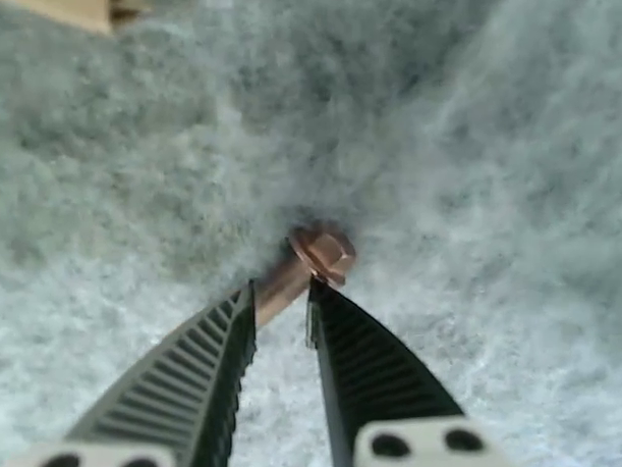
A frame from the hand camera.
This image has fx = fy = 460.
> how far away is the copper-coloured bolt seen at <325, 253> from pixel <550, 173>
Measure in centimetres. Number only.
7.4
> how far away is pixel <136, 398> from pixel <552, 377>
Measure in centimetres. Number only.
16.9
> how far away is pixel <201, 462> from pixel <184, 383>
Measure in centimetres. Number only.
1.7
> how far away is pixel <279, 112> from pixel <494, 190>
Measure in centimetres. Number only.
7.0
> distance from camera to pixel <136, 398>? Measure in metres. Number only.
0.083
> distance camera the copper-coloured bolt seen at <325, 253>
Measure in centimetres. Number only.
13.2
